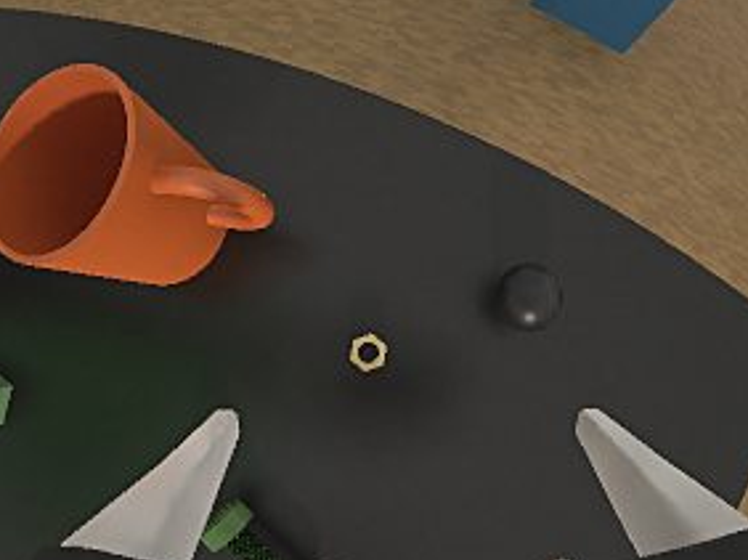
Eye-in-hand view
- L/R of the bolt seen at 245,542 w.r.t. gripper: left
- the mug seen at 78,168 depth (from camera): 7.1 in
- the bolt seen at 245,542 depth along approach from the gripper tips: 1.8 in
